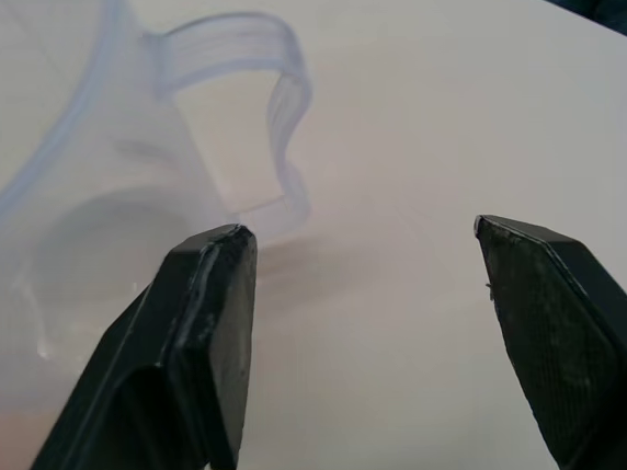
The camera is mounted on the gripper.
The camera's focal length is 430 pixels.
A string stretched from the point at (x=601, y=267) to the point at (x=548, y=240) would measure 0.9 centimeters.
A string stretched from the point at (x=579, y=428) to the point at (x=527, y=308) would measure 2.0 centimeters.
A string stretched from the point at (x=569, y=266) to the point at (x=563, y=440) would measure 2.7 centimeters.
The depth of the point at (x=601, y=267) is 6.6 centimeters.
